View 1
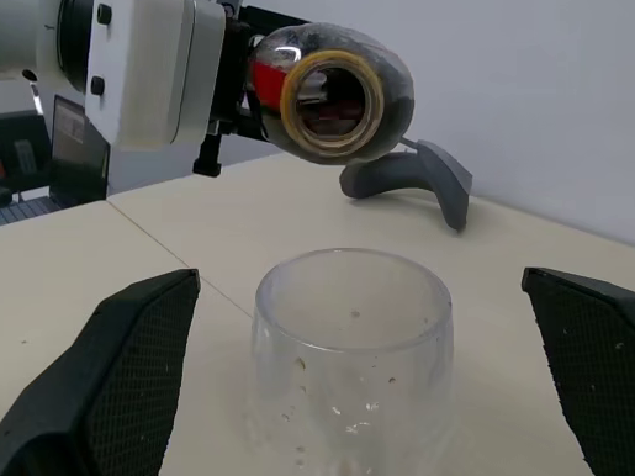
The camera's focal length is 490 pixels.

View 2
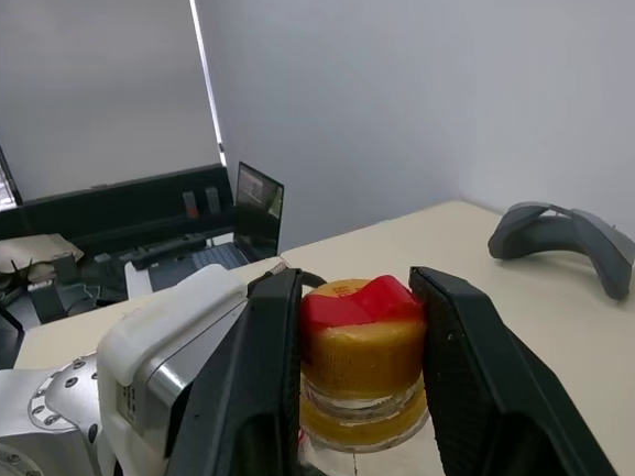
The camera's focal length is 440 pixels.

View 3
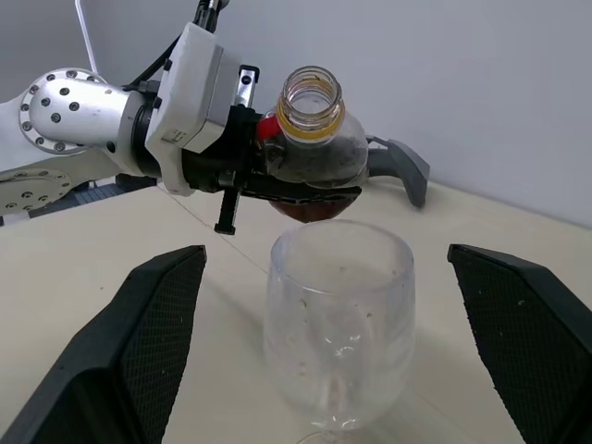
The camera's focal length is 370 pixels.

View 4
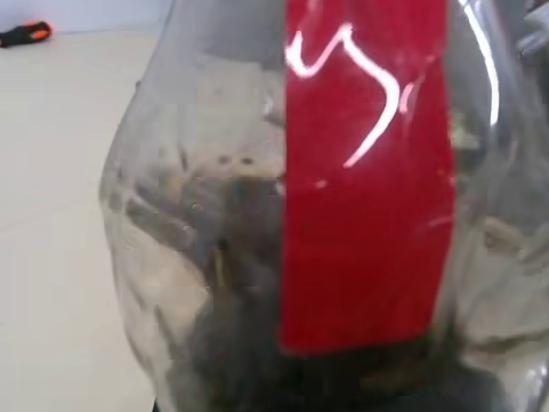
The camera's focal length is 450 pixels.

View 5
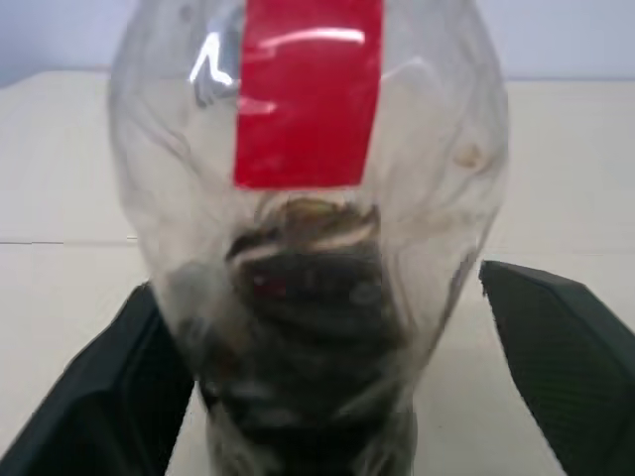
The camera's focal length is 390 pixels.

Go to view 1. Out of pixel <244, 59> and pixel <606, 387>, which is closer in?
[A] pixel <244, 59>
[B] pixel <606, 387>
[B] pixel <606, 387>
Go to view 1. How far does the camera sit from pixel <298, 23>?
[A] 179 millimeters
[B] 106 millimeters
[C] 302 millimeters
[A] 179 millimeters
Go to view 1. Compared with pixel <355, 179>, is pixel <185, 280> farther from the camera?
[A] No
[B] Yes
[A] No
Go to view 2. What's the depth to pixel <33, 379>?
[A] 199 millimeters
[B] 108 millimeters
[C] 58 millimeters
[A] 199 millimeters
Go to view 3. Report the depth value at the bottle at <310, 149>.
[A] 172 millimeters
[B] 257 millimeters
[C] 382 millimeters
[A] 172 millimeters
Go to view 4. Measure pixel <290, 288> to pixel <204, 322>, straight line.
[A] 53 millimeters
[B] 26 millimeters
[B] 26 millimeters
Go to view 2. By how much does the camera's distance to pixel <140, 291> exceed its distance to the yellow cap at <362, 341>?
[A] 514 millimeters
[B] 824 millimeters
[B] 824 millimeters
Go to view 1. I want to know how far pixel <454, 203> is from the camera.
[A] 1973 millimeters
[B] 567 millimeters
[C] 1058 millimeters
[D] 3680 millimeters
[B] 567 millimeters
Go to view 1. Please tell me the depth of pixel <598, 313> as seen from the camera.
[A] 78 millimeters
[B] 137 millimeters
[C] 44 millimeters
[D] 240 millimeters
[A] 78 millimeters
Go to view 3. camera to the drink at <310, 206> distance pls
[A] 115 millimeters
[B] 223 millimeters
[B] 223 millimeters
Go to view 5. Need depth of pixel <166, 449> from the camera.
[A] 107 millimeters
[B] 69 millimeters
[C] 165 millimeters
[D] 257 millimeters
[B] 69 millimeters
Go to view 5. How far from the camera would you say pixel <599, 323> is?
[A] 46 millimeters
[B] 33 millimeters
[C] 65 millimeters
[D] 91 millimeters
[C] 65 millimeters
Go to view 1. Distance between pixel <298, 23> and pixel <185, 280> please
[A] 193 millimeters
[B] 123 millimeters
[B] 123 millimeters
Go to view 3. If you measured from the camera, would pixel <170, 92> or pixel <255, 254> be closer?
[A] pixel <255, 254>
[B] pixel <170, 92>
[B] pixel <170, 92>
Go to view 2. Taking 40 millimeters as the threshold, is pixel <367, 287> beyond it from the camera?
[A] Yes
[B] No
[A] Yes
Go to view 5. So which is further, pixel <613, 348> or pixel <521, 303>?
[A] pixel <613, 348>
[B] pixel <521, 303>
[B] pixel <521, 303>
